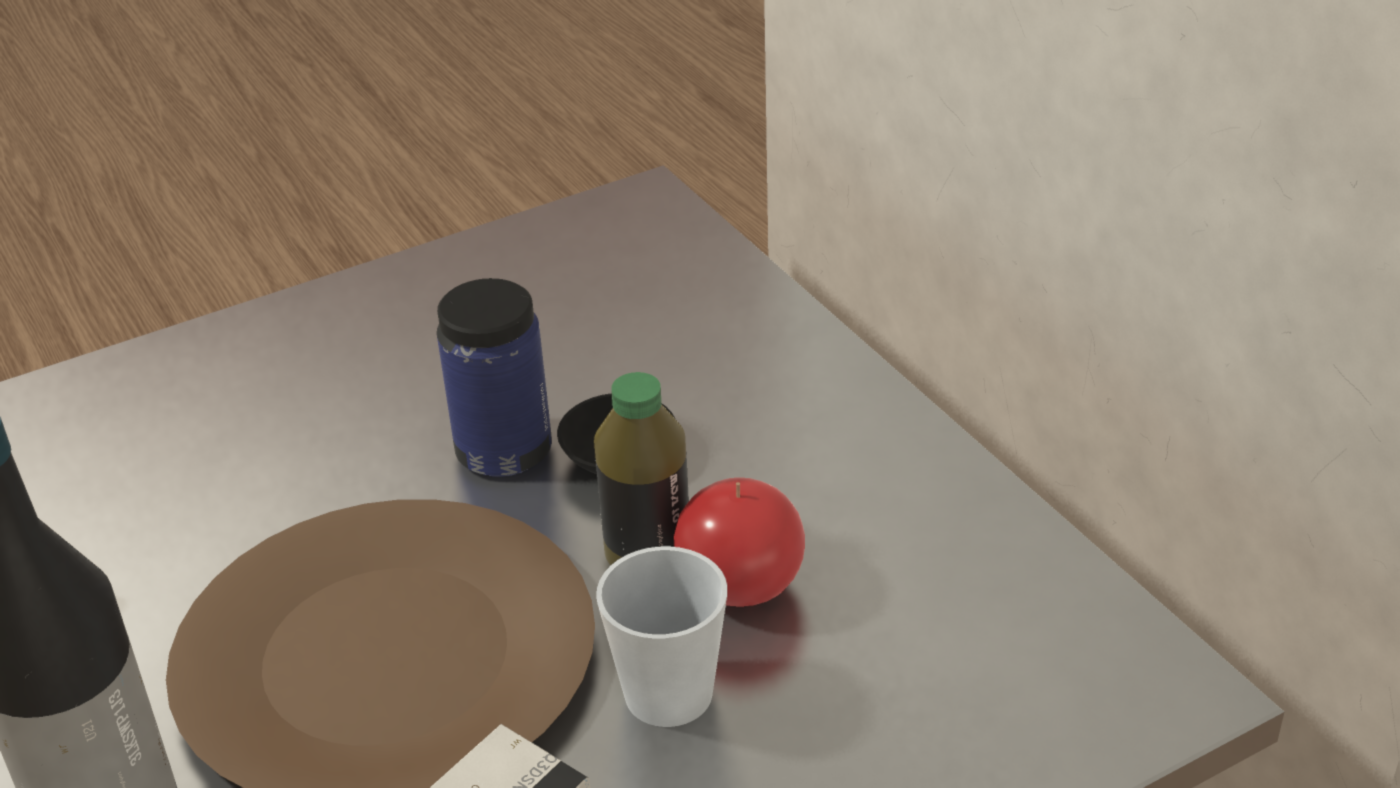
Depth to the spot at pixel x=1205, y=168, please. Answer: about 112 cm
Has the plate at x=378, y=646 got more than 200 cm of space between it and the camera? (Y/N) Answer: N
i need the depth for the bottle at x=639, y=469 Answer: about 110 cm
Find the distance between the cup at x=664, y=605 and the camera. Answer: about 107 cm
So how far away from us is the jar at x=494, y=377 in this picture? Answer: about 118 cm
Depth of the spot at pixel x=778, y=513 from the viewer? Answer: about 110 cm
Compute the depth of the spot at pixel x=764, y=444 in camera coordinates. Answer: about 126 cm
